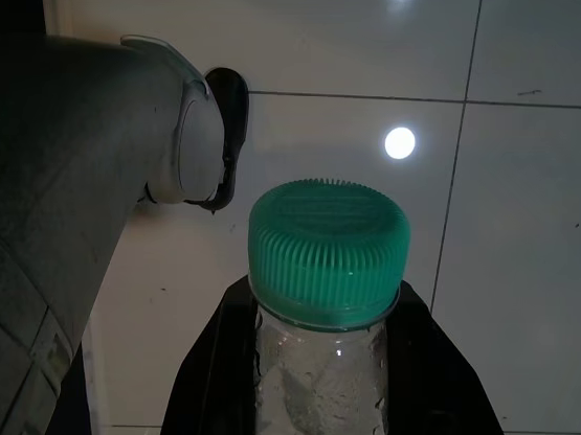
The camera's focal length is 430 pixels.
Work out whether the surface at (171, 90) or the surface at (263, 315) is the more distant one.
The surface at (171, 90).

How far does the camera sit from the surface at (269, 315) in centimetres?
7.5 cm.

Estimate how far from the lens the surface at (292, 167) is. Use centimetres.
60.1 cm.

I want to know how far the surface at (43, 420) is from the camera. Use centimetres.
12.0 cm.

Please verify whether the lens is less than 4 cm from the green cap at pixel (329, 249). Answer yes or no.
No.

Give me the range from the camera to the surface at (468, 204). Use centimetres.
62.6 cm.

